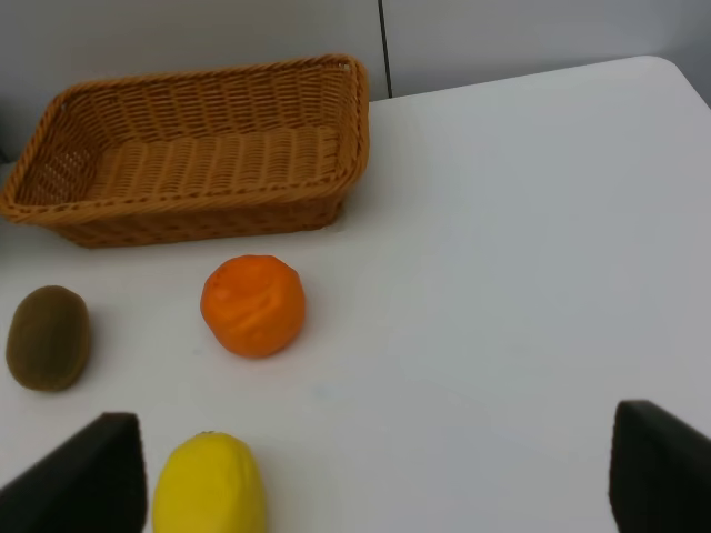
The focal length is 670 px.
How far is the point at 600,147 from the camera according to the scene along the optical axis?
600 mm

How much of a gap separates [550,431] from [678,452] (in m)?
0.32

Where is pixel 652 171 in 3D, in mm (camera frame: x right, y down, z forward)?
(246, -80, 571)

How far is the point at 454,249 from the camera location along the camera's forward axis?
0.53m

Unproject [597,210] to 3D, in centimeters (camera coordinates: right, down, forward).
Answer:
(19.1, -4.6, 54.5)

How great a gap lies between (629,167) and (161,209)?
385mm

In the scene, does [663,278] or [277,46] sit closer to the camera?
[663,278]

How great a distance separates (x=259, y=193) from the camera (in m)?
0.51

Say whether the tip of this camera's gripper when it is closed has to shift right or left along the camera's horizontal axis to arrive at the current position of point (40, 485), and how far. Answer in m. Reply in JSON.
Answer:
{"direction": "left", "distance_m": 0.046}

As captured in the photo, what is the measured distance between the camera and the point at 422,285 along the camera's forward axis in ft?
1.67

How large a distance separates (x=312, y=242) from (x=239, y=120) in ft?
0.58

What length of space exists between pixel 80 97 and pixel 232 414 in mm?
355

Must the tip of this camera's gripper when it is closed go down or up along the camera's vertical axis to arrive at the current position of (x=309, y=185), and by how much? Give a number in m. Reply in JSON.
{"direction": "up", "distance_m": 0.091}

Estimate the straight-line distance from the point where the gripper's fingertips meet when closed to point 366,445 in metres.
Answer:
0.31

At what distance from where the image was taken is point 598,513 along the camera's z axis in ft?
1.24

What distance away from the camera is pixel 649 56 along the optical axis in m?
0.70

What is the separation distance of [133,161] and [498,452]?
0.44 m

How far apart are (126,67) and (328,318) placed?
0.39 m

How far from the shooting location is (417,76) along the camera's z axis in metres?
0.72

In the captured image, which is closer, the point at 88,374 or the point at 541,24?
the point at 88,374

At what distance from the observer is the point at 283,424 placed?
0.44 metres

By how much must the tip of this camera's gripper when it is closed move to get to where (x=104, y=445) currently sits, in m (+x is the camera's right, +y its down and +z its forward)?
(-0.044, -0.001, -0.008)

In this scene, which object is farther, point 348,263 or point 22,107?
point 22,107

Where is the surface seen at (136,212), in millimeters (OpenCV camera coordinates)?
(-166, -41, 509)

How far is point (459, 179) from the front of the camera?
0.59 meters
